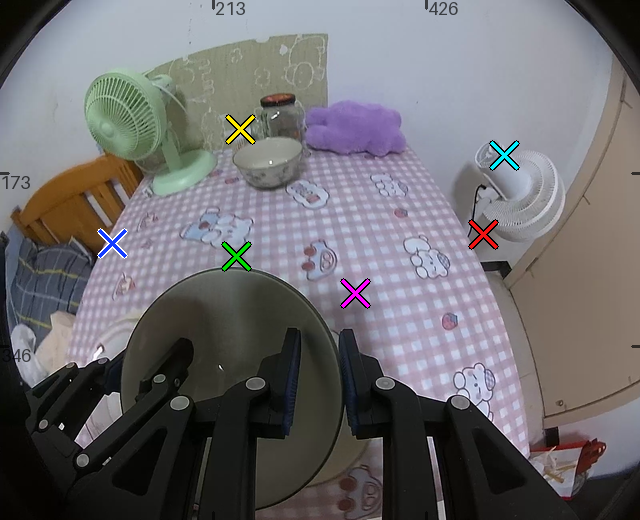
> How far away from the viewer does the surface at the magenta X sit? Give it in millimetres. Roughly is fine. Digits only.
307
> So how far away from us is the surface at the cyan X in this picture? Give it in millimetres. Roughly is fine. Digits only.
404
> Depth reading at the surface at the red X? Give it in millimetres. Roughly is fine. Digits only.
923
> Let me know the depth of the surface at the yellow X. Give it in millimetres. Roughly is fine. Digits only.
455
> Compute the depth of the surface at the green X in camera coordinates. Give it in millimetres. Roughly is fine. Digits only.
345
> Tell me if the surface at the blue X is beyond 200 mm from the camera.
yes
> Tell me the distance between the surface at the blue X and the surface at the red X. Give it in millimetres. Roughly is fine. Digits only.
1303
